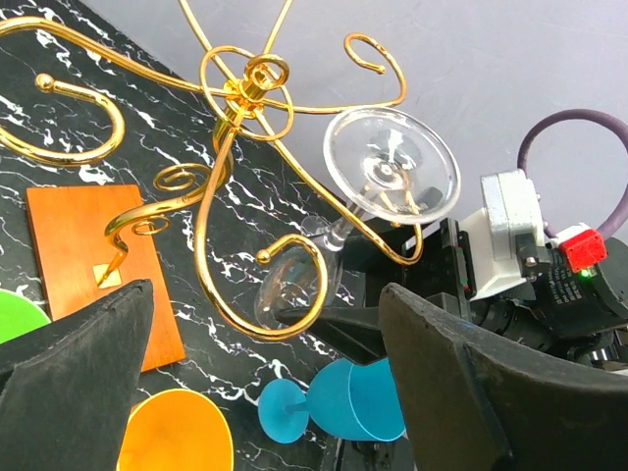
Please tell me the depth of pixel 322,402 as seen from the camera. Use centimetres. Roughly 41.5 cm.
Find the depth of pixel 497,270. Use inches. Roughly 10.5 in.
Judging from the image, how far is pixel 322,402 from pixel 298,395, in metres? Roughly 0.130 m.
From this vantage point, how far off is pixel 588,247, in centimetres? Roughly 23.4 cm.
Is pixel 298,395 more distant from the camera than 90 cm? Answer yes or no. No.
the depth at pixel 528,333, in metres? Roughly 0.324 m.
